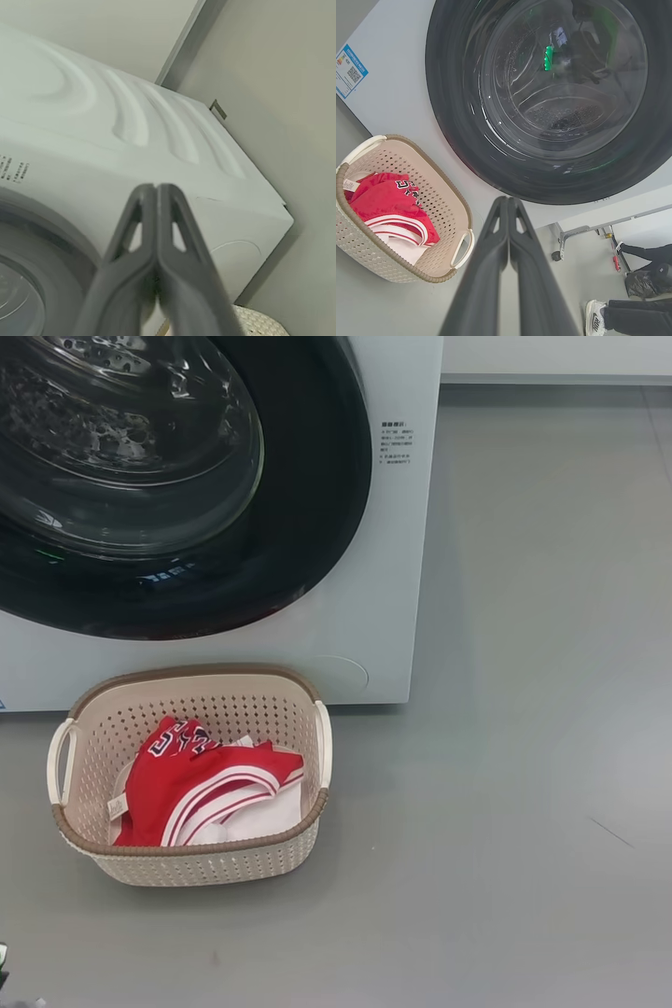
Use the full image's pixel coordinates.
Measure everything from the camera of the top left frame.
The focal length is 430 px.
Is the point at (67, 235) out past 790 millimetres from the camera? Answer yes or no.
no
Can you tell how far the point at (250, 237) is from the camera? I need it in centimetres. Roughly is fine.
60
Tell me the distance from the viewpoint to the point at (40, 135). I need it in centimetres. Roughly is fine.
47
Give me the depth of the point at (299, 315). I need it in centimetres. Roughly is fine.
63
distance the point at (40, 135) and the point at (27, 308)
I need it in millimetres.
262
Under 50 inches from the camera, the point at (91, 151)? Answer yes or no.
yes
